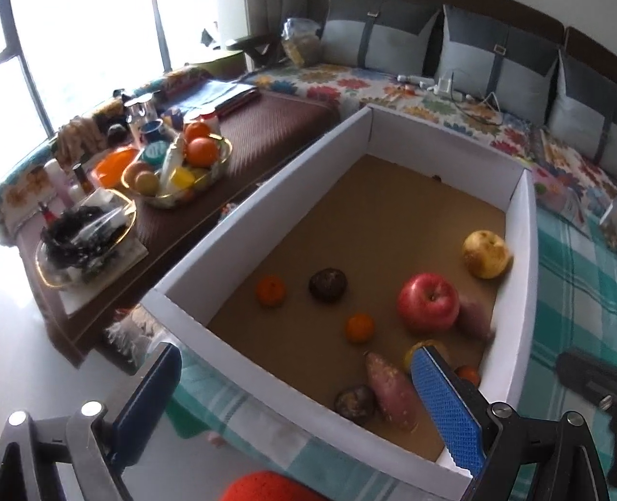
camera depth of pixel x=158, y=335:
12.0 inches
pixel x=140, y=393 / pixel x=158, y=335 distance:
10.7 inches
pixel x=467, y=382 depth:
3.2 inches
